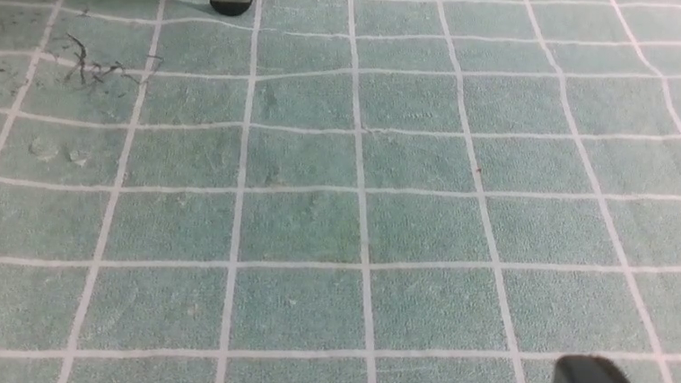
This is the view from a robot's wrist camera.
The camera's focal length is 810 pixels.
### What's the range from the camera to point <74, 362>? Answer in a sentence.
Along the camera's viewing axis, point <74, 362> is 27.1 cm out.

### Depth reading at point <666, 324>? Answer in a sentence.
Measured from the camera, point <666, 324> is 28.7 cm away.

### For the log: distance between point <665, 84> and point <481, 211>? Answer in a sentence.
Between point <665, 84> and point <481, 211>, the distance is 14.3 cm.

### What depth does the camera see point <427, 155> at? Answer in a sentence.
The distance between the lens and point <427, 155> is 36.0 cm.

